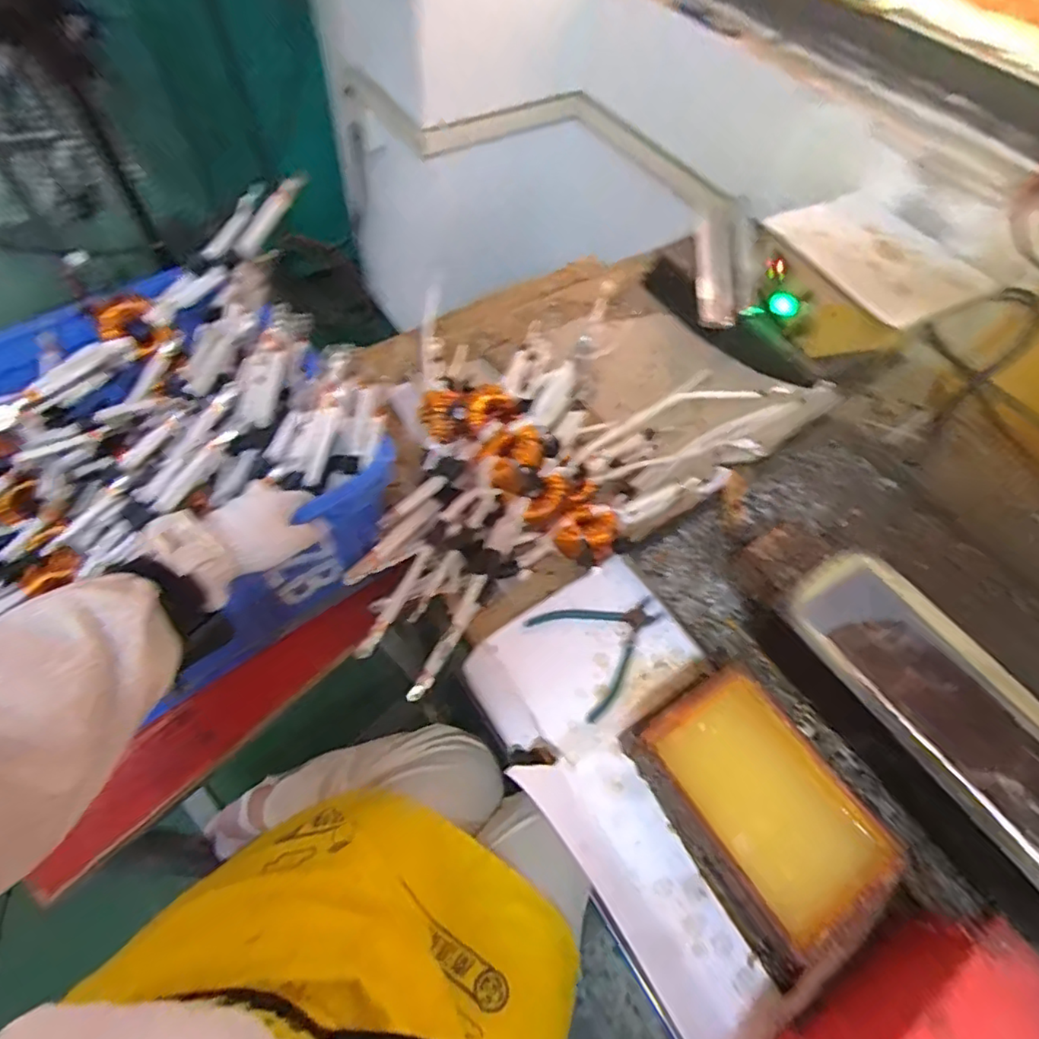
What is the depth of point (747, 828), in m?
0.489
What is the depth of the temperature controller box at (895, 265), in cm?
86.0
